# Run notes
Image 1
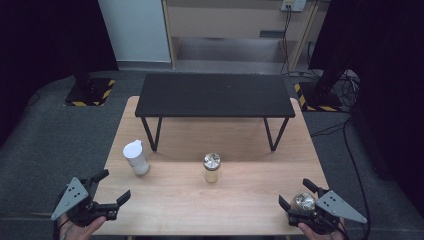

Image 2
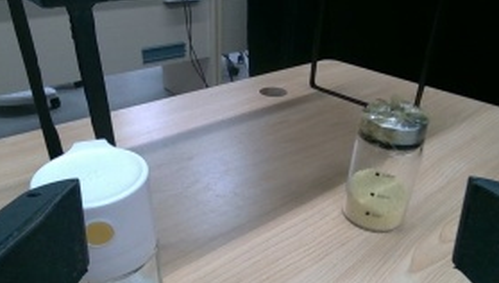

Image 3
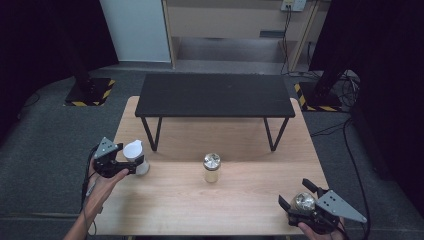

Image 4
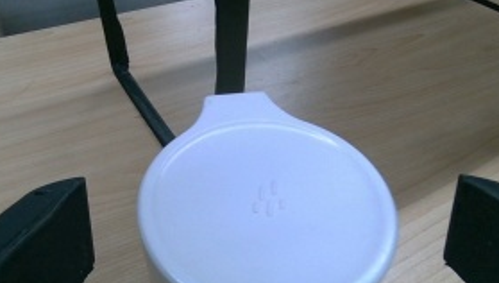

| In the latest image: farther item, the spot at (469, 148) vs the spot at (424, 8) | the spot at (424, 8) |
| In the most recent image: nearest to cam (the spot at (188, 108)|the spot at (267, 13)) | the spot at (188, 108) |
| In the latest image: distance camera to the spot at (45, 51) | 468 millimeters |
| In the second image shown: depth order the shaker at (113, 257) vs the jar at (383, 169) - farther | the jar |
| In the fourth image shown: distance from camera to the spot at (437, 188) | 345 millimeters |
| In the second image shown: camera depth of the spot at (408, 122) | 368 millimeters |
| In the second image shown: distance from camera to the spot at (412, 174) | 387 millimeters |
